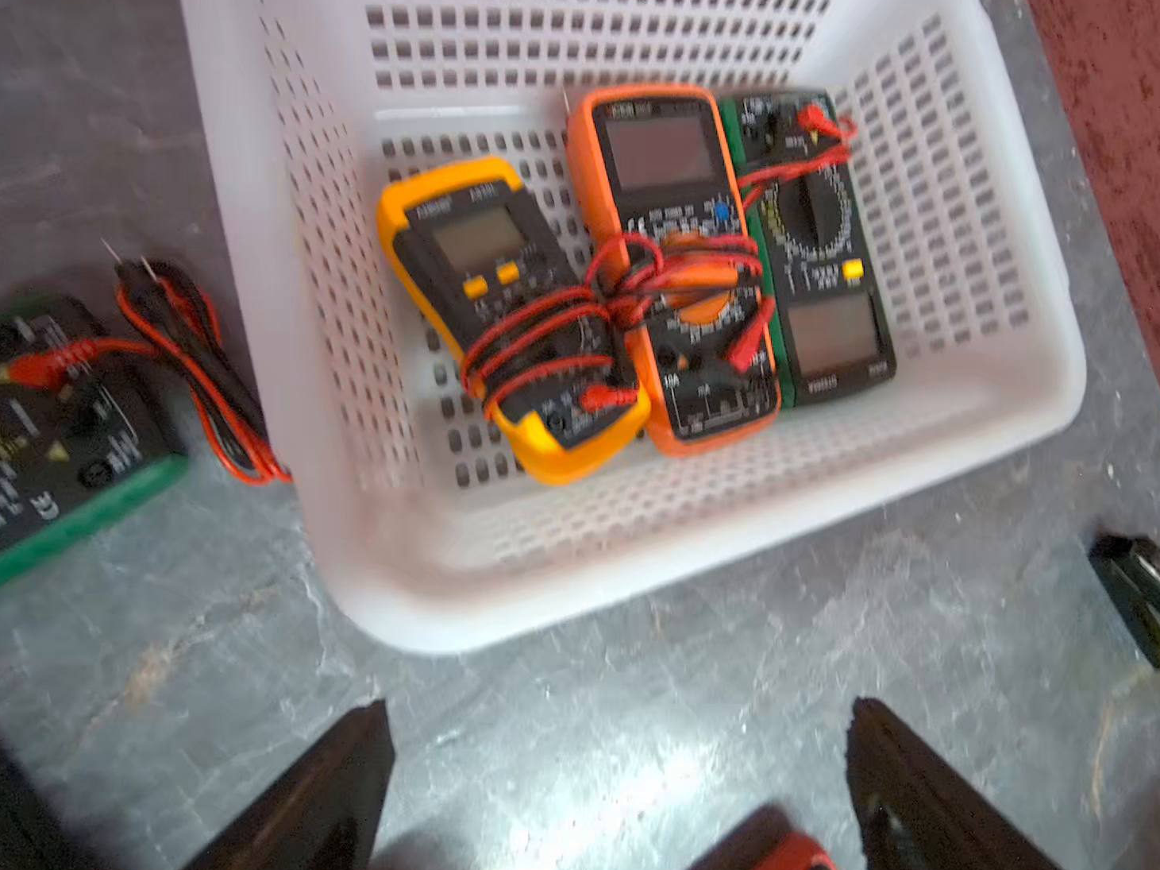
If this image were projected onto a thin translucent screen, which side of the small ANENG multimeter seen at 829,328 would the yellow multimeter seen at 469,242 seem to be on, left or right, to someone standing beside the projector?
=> left
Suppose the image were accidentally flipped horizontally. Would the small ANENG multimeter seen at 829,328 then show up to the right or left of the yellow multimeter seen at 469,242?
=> left
